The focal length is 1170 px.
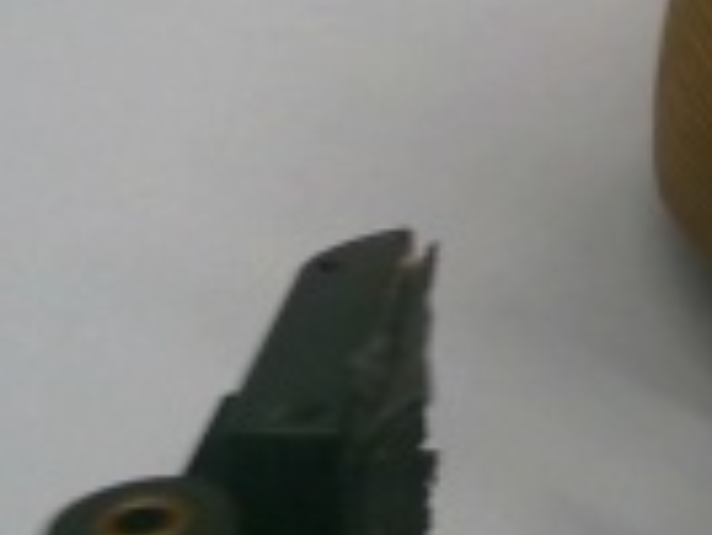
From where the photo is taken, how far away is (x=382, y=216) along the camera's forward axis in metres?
0.177

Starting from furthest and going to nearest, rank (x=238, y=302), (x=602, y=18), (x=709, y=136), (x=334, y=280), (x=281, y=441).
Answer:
1. (x=602, y=18)
2. (x=238, y=302)
3. (x=709, y=136)
4. (x=334, y=280)
5. (x=281, y=441)

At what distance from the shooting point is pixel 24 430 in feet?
0.550

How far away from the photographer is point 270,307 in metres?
0.172

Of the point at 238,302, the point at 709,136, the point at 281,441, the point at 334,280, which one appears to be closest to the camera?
the point at 281,441

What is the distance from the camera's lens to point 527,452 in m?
0.147

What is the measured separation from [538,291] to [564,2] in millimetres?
62

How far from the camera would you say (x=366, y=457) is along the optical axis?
0.241ft

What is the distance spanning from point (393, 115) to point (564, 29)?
0.110 ft

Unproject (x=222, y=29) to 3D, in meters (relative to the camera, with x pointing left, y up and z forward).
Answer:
(0.023, 0.043, 0.214)

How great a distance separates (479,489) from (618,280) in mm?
37

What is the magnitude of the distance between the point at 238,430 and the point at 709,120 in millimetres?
80

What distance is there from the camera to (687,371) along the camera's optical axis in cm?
14.9

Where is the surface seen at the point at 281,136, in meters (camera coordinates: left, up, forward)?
(0.011, 0.021, 0.193)

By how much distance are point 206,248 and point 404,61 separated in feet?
0.156

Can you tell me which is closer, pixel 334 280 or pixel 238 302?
pixel 334 280

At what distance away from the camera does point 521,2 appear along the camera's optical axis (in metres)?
0.201

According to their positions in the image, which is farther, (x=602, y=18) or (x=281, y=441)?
(x=602, y=18)

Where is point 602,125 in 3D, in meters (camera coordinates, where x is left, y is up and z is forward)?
(-0.039, 0.022, 0.179)

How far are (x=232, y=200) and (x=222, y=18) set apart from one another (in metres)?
0.046

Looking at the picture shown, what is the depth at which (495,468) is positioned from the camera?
0.483ft

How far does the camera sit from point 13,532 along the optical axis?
15.8 centimetres

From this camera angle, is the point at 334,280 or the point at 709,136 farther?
the point at 709,136
